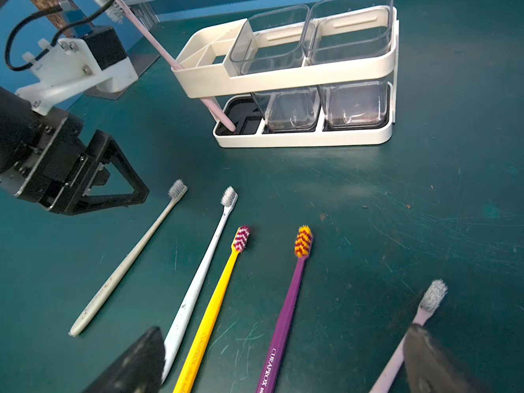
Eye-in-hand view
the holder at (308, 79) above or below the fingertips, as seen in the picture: above
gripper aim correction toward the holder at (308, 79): right by 1.0 inches; up by 2.6 inches
